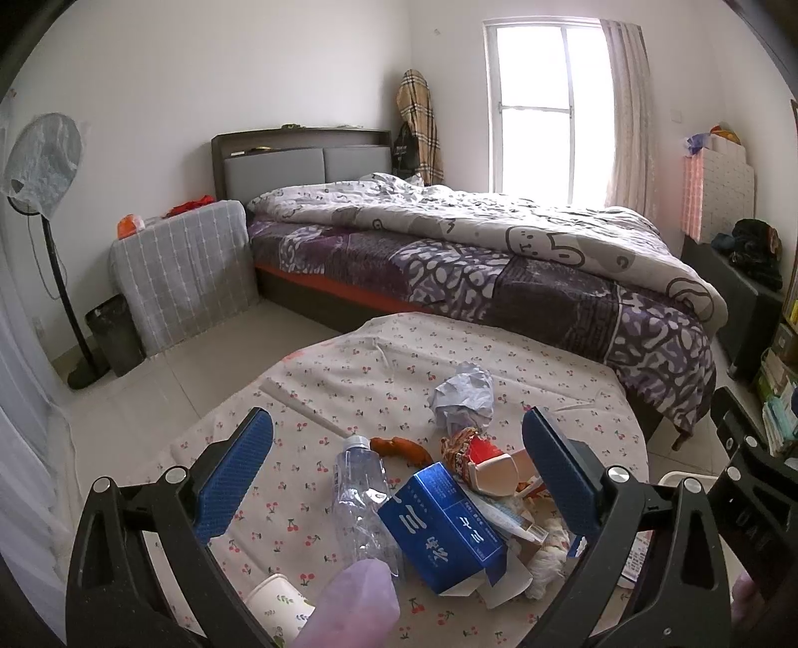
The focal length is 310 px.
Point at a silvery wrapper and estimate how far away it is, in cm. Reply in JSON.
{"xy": [461, 404], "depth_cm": 34.9}
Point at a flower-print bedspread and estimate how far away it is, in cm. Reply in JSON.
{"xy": [367, 381], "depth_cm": 48.0}
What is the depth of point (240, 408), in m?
0.43
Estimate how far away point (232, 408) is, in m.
0.42
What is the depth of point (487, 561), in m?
0.19
